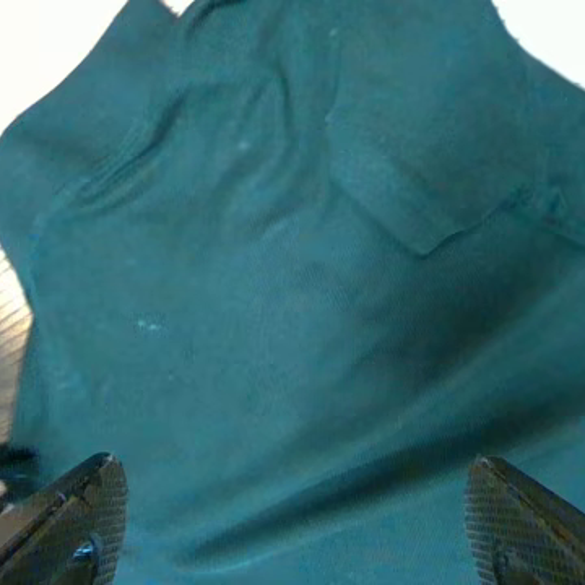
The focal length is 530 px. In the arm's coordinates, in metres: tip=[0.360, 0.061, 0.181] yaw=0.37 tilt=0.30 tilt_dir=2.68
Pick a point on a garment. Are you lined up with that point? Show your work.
Garment: at (381, 275)
Where the gripper would land: (371, 285)
Gap right in the image ≈ 0.004 m
Gap up in the image ≈ 0.006 m
Image right, in the arm's axes = (cos(yaw), sin(yaw)) = (cos(0.37), sin(0.37)) = (0.932, 0.362)
Image up, in the arm's axes = (-sin(yaw), cos(yaw)) = (-0.362, 0.932)
Move = gap right × image right + gap up × image up = 0.004 × (0.932, 0.362) + 0.006 × (-0.362, 0.932) = (0.002, 0.007) m
Goal = tip + move = (0.360, 0.061) + (0.002, 0.007) = (0.362, 0.068) m
Distance to move = √(0.002² + 0.007²) = 0.007 m
Lined up (within 0.02 m)? 0.007 < 0.02, so yes
